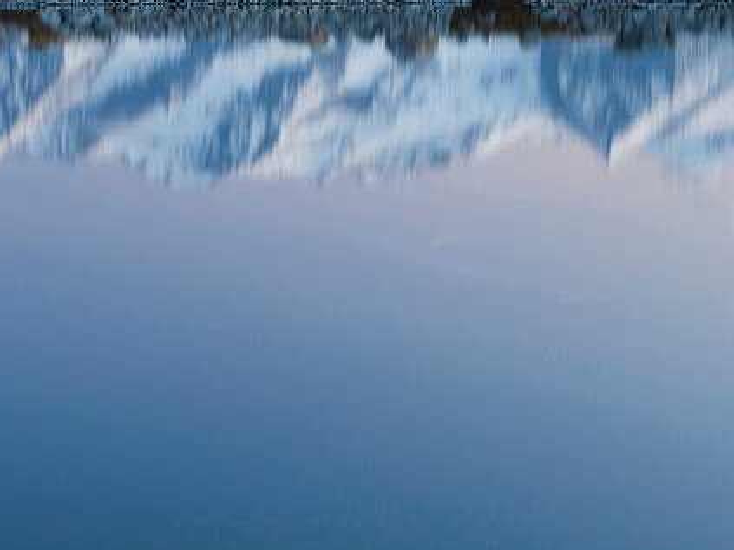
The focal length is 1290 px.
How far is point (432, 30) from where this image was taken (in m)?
48.6

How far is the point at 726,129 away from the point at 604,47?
19.1 metres

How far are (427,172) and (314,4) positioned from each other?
2364 inches

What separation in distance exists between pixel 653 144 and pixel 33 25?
40.4 metres

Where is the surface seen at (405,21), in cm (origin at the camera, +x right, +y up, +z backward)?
(166, 1107, -5610)

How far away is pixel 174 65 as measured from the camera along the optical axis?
106 feet

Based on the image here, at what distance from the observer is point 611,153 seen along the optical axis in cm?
1766

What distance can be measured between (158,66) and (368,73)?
557 cm

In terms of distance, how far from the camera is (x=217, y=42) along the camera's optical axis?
41.2 meters

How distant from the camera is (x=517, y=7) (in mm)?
69945

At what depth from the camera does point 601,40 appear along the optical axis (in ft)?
138

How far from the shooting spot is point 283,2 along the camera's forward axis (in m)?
74.4

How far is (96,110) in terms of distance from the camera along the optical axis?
2273 centimetres

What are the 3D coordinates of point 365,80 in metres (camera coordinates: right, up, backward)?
(-0.04, 4.27, -28.21)

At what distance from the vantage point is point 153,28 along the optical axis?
50852mm

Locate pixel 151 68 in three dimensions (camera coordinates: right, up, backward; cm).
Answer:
(-531, 510, -3128)
